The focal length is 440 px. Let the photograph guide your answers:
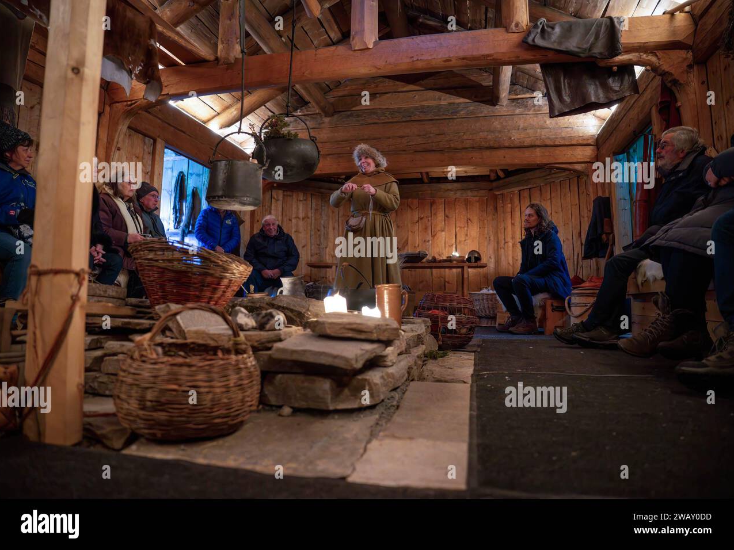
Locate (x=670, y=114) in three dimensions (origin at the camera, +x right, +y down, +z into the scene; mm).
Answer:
(2601, -1377, 3753)

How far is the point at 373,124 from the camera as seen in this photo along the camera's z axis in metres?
6.82

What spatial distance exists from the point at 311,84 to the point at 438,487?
621 cm

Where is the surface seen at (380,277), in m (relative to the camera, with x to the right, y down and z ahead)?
(0.11, 0.02, 3.44)

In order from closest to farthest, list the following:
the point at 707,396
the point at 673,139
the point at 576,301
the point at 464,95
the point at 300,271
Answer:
1. the point at 707,396
2. the point at 673,139
3. the point at 576,301
4. the point at 464,95
5. the point at 300,271

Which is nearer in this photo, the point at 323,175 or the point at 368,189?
the point at 368,189

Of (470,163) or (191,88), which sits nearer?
(191,88)

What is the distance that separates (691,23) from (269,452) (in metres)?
4.55

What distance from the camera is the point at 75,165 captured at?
1.33m

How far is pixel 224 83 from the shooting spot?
14.5 ft

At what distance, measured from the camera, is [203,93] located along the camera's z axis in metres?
4.47

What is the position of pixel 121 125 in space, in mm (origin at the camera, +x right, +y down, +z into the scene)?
(-2491, -1517, 4444)

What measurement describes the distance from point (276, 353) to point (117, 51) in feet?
9.59

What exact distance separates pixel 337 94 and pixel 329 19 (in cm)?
120

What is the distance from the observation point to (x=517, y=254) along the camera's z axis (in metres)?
8.12

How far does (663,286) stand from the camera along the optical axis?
2.83 metres

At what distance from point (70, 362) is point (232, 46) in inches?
160

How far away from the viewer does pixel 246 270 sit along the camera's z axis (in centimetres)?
223

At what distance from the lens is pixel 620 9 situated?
4141 mm

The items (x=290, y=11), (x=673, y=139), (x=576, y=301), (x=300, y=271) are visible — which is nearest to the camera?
(x=673, y=139)

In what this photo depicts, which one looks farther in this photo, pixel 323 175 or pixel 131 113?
pixel 323 175

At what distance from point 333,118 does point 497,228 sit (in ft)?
12.5

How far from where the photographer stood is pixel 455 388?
1968 mm
